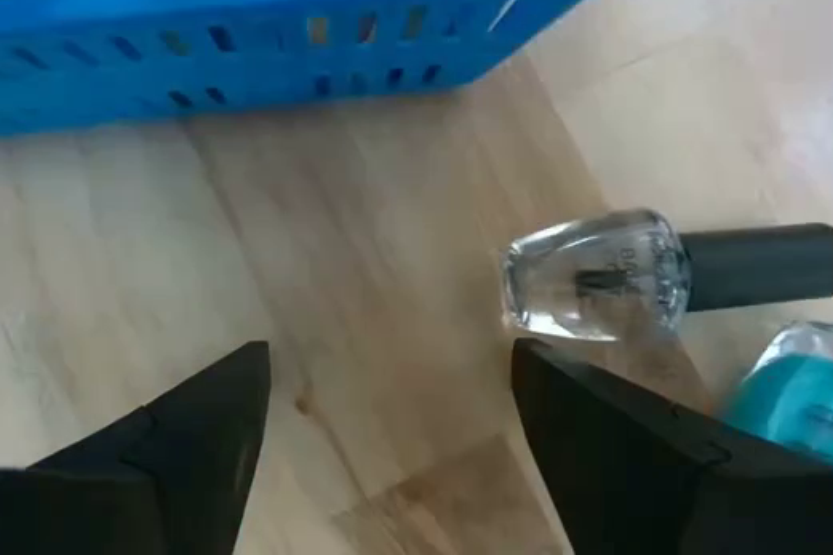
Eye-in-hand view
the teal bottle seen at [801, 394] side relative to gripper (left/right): right
